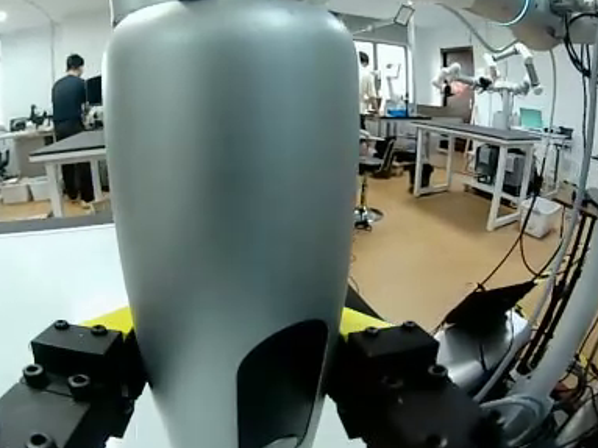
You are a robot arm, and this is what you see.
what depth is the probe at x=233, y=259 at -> The camera is 2.4 in from the probe at x=233, y=259.
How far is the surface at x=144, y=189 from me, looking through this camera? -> Approximately 2.3 in.
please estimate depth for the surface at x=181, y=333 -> It's 2.7 in away.
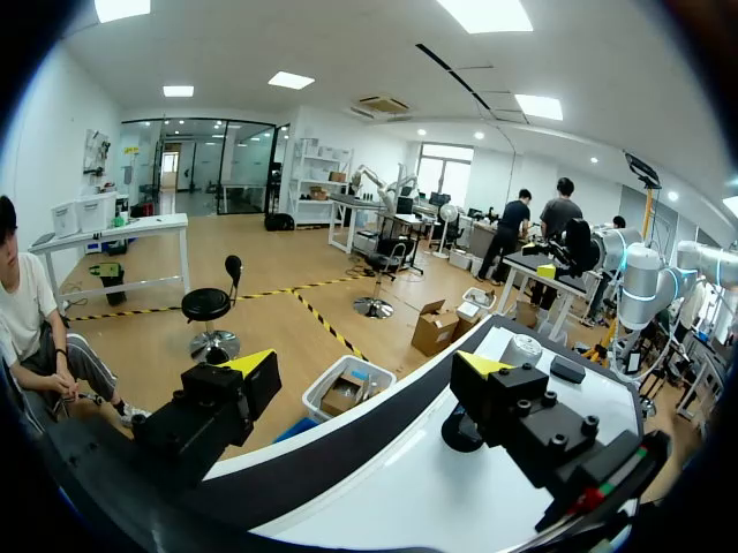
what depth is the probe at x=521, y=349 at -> The camera is 9.2 in from the probe at x=521, y=349.
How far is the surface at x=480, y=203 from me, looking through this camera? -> Approximately 197.7 in.
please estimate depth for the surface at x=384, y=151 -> It's 217.9 in away.
